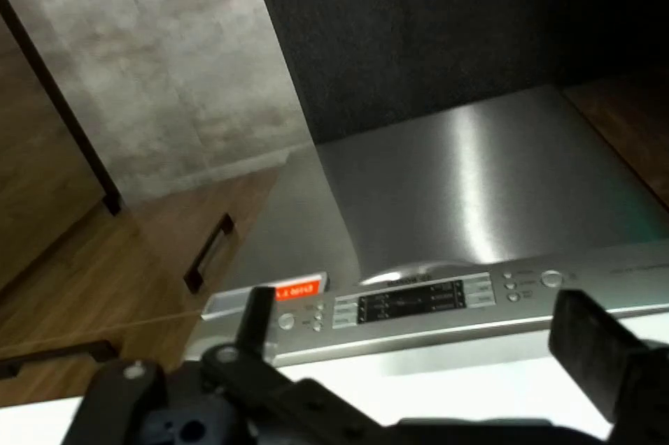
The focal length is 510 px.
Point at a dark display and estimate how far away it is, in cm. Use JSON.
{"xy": [439, 297], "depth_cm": 56.5}
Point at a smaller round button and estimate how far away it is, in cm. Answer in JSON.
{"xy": [286, 319], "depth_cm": 62.3}
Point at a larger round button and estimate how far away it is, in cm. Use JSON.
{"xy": [551, 277], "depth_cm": 53.4}
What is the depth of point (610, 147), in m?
0.758
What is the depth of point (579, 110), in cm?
93.2
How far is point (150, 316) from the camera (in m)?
0.807
